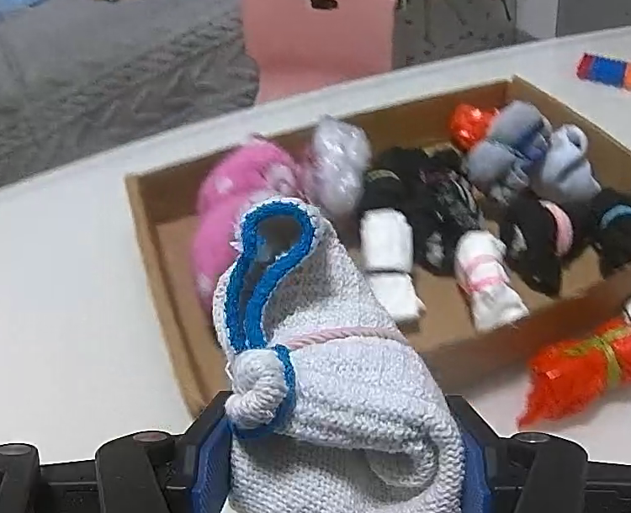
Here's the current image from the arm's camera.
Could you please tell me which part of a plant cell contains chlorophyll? The chloroplasts
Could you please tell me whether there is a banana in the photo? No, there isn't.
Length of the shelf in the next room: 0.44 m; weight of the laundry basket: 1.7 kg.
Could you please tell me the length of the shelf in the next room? The shelf in the next room is 0.44 m long.
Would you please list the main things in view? Cardboard box, rolled fabric bundles, white table, pink chair, gripper
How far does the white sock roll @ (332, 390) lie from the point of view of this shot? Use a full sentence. From the viewpoint of this photo, the white sock roll @ (332, 390) is 12.4 cm away.
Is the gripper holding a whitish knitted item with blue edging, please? Yes, it is holding a whitish knitted item with blue edging.
